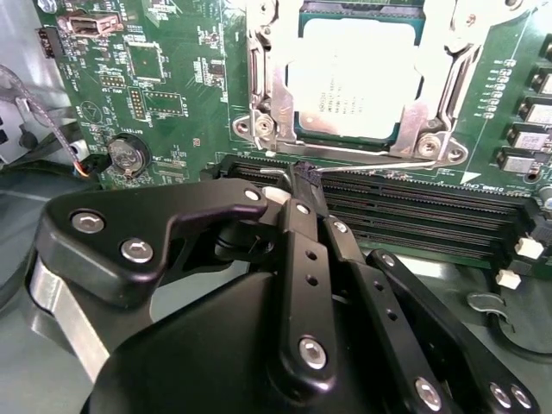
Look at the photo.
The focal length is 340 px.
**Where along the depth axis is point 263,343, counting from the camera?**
~6.8 cm.

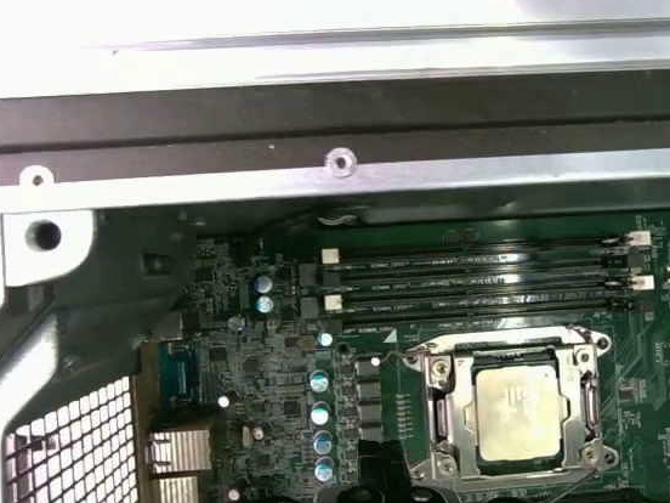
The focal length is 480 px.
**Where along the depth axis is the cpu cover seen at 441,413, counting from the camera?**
~21.9 cm.

